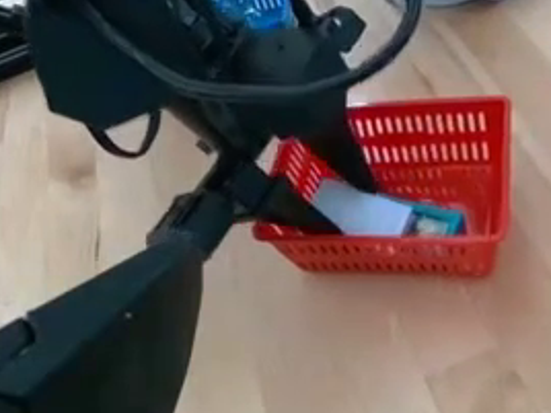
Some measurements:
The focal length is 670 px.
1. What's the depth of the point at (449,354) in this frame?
386 mm.
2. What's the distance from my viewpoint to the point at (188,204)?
350 mm.
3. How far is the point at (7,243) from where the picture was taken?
570 mm.
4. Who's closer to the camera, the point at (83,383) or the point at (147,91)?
The point at (83,383).
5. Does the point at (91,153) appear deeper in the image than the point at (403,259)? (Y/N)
Y.
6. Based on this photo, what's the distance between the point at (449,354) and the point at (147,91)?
228 mm.
